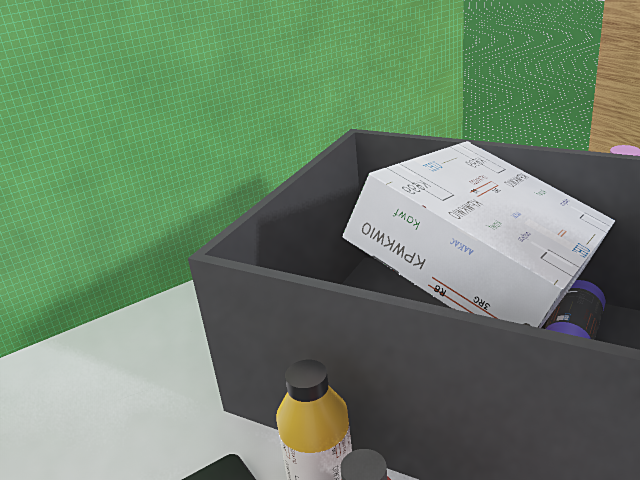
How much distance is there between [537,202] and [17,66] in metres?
0.538

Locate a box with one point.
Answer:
[477, 233]

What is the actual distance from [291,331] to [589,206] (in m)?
0.338

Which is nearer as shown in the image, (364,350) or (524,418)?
(524,418)

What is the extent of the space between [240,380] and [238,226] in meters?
0.137

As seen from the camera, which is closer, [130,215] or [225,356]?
[225,356]

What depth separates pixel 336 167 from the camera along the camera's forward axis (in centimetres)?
72.2

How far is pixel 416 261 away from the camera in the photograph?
0.503 metres

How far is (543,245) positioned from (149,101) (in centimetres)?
48.8

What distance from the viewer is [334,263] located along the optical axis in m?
0.757

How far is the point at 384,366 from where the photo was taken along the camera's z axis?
48.7 centimetres

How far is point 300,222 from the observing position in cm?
67.2

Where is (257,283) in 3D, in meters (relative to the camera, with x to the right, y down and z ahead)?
(-0.049, 0.034, 0.511)

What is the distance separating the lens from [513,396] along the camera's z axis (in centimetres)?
44.1

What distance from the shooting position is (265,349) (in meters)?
0.546

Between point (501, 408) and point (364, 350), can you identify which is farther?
point (364, 350)

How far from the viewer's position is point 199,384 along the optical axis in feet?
2.158

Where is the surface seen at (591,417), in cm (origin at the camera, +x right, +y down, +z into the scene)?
(17.3, 11.3, 41.8)
